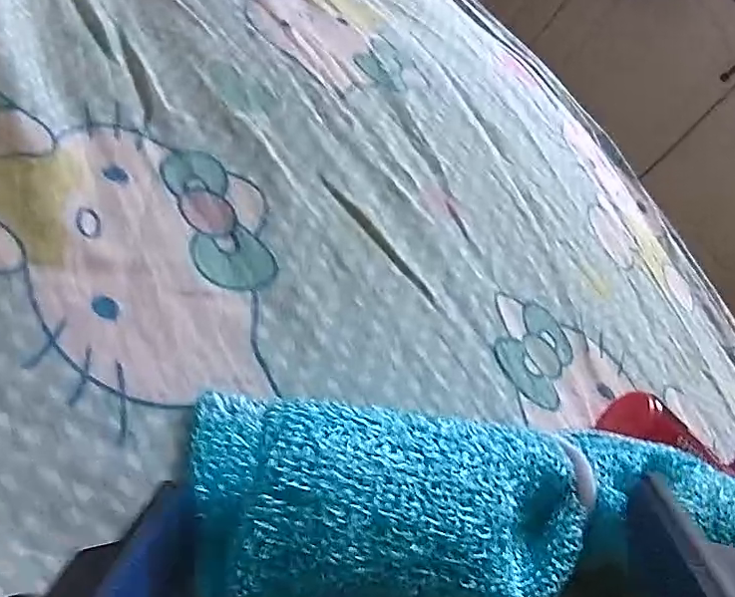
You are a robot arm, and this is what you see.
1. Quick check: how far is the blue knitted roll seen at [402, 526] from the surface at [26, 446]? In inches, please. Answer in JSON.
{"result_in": 3.1}
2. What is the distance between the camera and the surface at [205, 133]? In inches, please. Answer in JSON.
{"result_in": 7.4}
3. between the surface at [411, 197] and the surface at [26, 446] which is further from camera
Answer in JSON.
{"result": "surface at [411, 197]"}
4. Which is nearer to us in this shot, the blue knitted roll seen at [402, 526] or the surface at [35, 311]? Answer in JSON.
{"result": "blue knitted roll seen at [402, 526]"}
